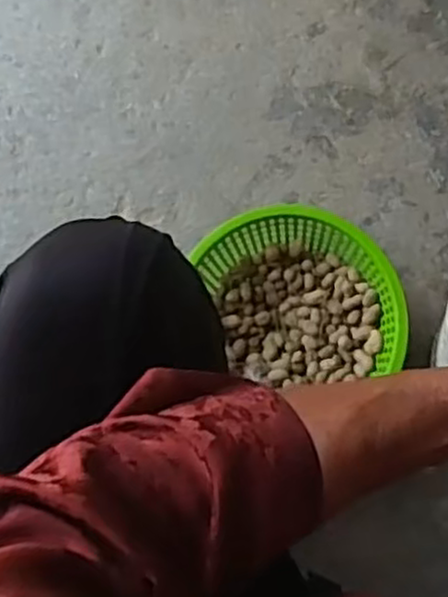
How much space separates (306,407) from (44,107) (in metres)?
0.69

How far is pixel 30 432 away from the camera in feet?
1.31

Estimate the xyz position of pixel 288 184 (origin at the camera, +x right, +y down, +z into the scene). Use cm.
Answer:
(8.0, -14.3, 87.3)

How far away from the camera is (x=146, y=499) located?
1.114ft

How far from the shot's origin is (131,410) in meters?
0.39

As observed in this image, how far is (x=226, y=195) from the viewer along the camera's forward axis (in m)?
0.88

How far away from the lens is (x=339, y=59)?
0.90m

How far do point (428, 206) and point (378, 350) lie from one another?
20.5 cm

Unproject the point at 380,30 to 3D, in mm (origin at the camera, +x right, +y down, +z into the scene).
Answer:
(211, -362, 900)

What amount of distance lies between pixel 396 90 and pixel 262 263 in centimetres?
29.8

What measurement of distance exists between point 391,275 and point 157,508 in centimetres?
46.3

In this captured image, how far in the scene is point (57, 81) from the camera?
0.94 metres

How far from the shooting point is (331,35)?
2.972 ft

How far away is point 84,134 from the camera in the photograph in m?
0.92

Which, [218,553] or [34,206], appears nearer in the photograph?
[218,553]

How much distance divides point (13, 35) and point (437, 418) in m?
0.83

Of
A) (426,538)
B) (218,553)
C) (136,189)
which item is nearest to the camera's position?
(218,553)

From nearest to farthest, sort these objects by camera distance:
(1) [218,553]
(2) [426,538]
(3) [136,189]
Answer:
1. (1) [218,553]
2. (2) [426,538]
3. (3) [136,189]

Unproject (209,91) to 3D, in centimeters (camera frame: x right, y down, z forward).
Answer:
(-2.1, -27.2, 90.7)

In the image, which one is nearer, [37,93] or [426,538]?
[426,538]

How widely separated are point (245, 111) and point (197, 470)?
2.070 feet

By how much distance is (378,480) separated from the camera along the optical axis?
375mm

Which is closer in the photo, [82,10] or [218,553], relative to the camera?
[218,553]
